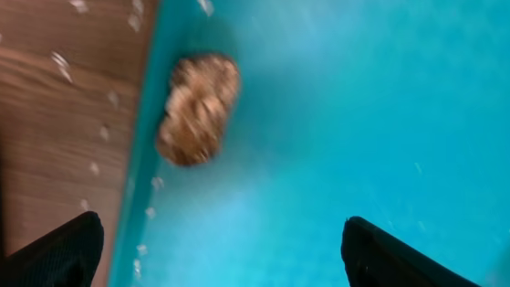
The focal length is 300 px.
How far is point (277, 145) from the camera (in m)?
0.190
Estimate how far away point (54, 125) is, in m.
0.181
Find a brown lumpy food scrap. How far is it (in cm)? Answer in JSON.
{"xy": [196, 108], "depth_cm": 15.8}
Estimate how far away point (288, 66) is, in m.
0.172
